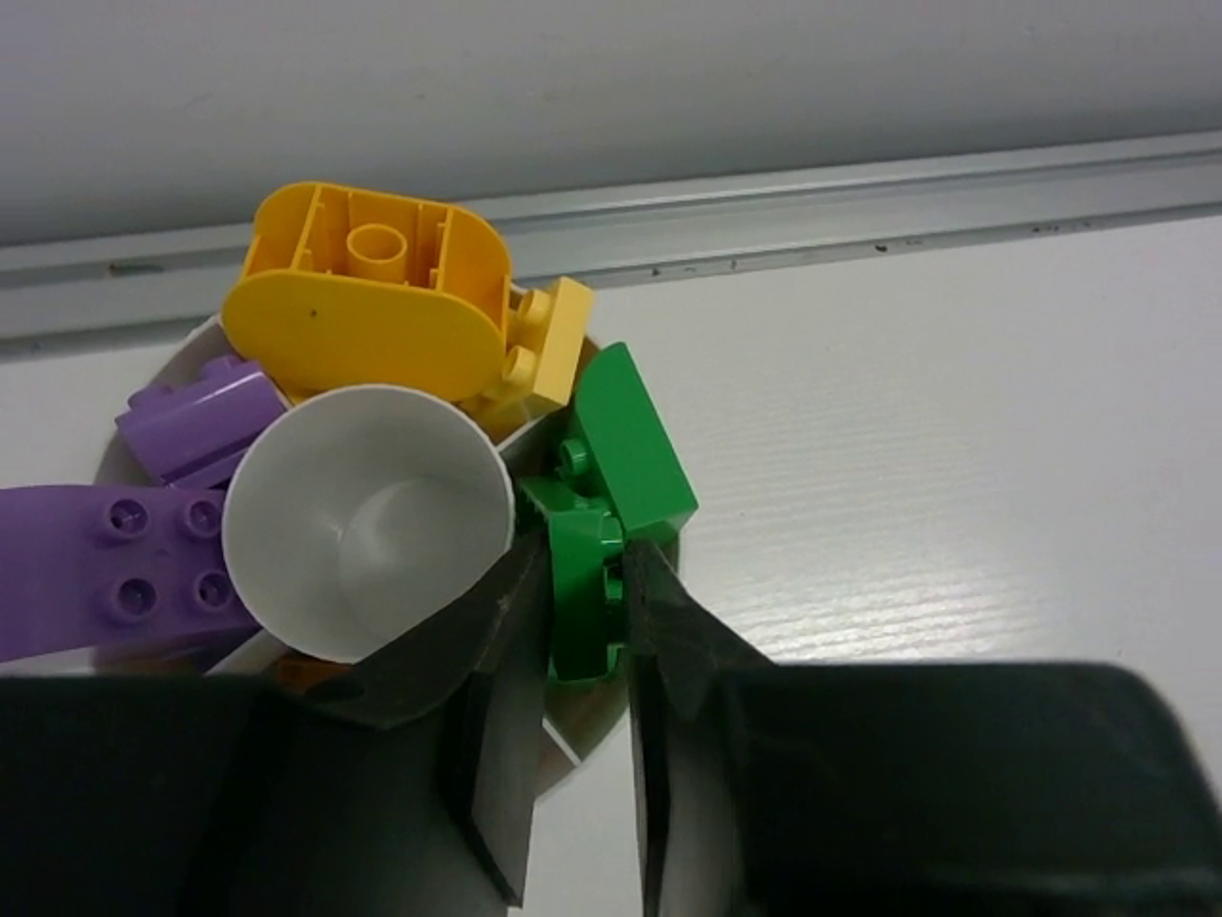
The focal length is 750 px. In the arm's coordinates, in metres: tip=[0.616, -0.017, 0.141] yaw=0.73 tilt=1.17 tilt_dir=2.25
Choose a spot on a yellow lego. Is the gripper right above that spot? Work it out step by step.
Yellow lego: pixel (363, 285)
Where the gripper would land: (586, 551)
Error right in the picture ≈ -0.047 m
Error up in the picture ≈ 0.054 m
Picture right, in the arm's axes = (cos(yaw), sin(yaw)) = (cos(0.73), sin(0.73)) = (0.745, 0.667)
Picture up, in the arm's axes = (-sin(yaw), cos(yaw)) = (-0.667, 0.745)
Move = error right × picture right + error up × picture up = -0.047 × (0.745, 0.667) + 0.054 × (-0.667, 0.745) = (-0.071, 0.009) m
Target = tip + move = (0.616, -0.017) + (-0.071, 0.009) = (0.545, -0.008) m
Length of the move = √((-0.071)² + 0.009²) = 0.072 m
Lined up (within 0.02 m)? 0.072 ≥ 0.02, so no
